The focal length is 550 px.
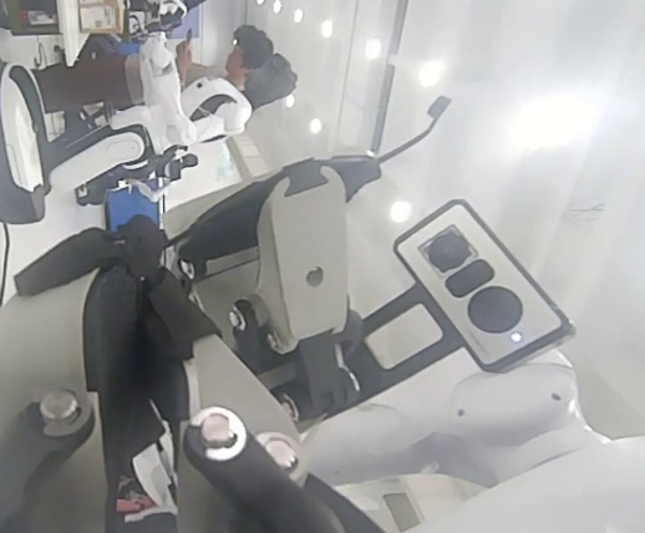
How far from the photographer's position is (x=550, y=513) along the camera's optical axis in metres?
0.390

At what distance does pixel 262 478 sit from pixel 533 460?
1.592 feet

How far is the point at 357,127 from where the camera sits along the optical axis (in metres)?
6.526

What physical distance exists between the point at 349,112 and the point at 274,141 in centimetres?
103.0

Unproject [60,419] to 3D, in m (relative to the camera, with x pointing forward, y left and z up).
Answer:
(0.084, 0.044, -0.026)

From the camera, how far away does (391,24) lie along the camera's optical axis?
20.179 ft

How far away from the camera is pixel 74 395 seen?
3.52 inches

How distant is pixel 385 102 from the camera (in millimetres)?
6291

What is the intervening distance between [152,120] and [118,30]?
14.41 inches

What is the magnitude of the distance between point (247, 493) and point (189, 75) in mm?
2713

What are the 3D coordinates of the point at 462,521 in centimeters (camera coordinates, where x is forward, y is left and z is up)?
(40.5, -8.4, -17.0)

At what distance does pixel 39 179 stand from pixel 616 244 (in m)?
3.954

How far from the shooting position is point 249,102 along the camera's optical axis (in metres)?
2.624

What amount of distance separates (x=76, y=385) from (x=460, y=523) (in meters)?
0.363

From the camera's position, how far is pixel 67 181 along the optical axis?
2399 millimetres

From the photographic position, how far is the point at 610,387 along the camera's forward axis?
4.664 metres

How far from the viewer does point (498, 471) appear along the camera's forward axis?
53.6 centimetres

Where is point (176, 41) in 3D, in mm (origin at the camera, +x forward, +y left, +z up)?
(2301, 629, 944)
